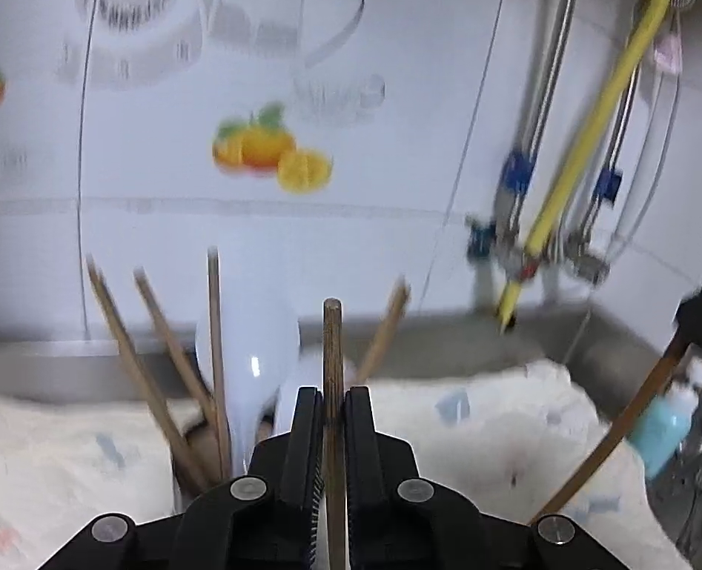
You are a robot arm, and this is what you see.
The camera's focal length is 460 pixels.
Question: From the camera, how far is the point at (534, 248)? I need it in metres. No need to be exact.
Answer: About 0.49 m.

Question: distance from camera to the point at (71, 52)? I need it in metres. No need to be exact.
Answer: About 0.23 m from the camera.

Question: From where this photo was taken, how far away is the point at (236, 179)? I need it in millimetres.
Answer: The point at (236, 179) sits about 336 mm away.

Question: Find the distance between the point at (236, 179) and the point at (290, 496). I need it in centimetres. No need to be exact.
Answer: I'd say 29 cm.

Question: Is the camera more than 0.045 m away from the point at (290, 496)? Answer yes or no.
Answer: yes

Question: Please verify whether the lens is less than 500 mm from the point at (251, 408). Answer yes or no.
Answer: yes

